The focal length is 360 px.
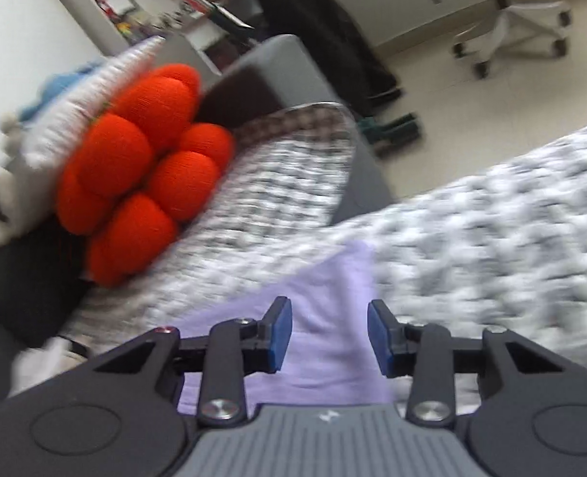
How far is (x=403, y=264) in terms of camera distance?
21.5 centimetres

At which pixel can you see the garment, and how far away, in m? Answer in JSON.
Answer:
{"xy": [324, 334], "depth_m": 0.204}

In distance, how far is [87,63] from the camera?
1.102 m

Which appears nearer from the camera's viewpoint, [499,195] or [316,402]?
[316,402]

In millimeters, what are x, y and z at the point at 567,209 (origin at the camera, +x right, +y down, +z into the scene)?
(149, -14, 155)

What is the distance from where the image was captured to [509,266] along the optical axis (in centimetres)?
16.2

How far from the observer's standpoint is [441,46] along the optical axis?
1506 millimetres

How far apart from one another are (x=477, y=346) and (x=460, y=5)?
2021mm

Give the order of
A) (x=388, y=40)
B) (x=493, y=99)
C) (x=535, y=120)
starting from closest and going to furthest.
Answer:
(x=535, y=120), (x=493, y=99), (x=388, y=40)

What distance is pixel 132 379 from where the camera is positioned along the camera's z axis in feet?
0.216

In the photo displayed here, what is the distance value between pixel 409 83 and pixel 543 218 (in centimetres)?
146.7

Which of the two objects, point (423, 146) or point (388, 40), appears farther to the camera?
point (388, 40)

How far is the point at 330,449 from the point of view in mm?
50

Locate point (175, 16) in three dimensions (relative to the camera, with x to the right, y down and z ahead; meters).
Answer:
(-0.602, -1.062, 1.451)

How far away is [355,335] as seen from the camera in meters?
0.188

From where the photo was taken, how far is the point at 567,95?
2.439 feet

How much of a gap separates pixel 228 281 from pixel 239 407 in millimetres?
266

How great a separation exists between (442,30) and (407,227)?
1892 mm
